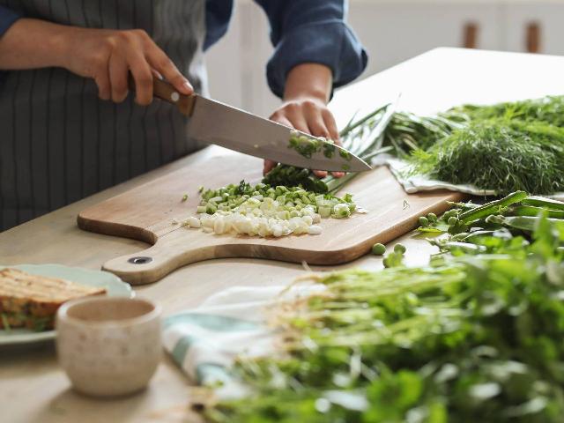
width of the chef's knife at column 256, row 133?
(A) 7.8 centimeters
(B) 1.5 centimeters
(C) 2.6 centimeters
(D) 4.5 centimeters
D
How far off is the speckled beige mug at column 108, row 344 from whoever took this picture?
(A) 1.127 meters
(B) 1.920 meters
A
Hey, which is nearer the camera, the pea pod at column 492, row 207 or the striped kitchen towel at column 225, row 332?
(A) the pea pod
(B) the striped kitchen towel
B
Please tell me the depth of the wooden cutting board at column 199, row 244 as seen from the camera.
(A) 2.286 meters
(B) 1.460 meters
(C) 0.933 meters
B
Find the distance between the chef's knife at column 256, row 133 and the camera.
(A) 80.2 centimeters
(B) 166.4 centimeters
B
